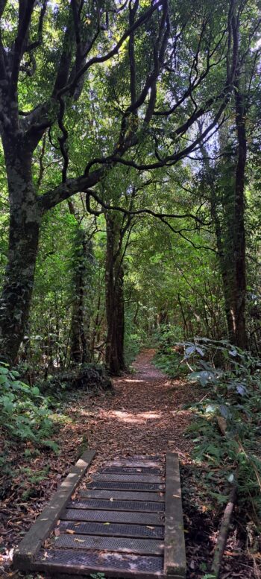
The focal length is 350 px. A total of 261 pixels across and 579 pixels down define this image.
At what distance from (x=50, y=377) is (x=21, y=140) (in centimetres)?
505

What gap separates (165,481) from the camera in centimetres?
360

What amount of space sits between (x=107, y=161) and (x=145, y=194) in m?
4.82

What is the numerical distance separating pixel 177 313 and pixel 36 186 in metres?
10.8

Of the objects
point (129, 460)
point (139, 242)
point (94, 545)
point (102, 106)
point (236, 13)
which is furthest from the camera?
point (139, 242)

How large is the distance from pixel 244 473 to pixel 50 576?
6.63 ft

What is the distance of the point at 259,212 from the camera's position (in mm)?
7645

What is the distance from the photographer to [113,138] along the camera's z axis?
28.7 feet

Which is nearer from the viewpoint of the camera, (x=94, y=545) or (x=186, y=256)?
(x=94, y=545)

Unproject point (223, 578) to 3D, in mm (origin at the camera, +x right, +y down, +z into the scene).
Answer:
(611, 1906, 2330)

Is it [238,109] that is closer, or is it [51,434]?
[51,434]

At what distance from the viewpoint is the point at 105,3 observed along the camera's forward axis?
16.9 feet

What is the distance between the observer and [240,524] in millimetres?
2875

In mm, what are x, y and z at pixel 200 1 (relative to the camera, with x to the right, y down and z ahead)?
(1150, -4760, 5836)

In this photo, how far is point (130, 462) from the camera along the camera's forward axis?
4223 millimetres

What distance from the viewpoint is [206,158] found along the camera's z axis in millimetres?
7652

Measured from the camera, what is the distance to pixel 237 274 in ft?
22.6

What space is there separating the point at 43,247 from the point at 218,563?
770 cm

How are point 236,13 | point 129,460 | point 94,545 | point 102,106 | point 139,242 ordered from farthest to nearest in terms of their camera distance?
point 139,242, point 102,106, point 236,13, point 129,460, point 94,545

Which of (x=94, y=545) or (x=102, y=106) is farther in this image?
(x=102, y=106)

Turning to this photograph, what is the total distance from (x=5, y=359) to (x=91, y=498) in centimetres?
307

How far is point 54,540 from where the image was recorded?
2.61 meters

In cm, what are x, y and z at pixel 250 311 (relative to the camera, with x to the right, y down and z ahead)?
(251, 47, 741)
